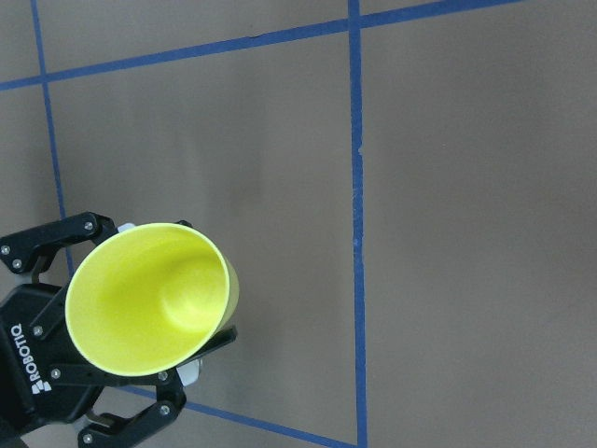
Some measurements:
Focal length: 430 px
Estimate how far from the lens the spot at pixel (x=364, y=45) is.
14.0 inches
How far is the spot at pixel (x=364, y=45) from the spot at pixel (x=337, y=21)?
1.2 inches
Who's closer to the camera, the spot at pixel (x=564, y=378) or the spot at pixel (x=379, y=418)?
the spot at pixel (x=564, y=378)
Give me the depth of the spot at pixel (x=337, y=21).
14.2 inches
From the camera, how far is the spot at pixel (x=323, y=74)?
14.7 inches
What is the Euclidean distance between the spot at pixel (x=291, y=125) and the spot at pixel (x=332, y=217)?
3.6 inches
